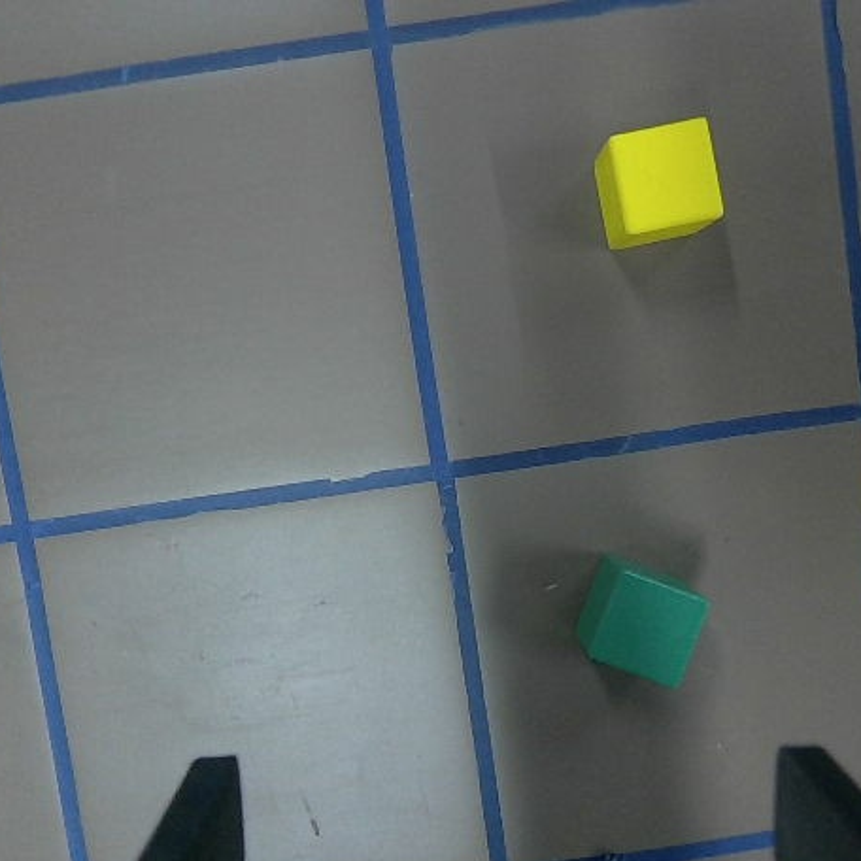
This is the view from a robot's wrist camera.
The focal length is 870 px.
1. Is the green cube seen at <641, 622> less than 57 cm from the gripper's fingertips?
Yes.
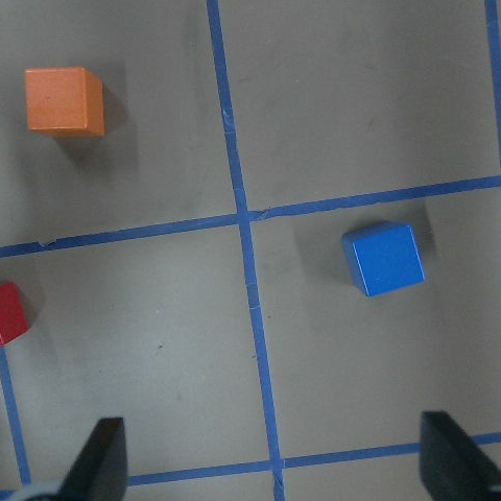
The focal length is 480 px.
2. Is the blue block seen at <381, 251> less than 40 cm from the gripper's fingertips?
Yes.
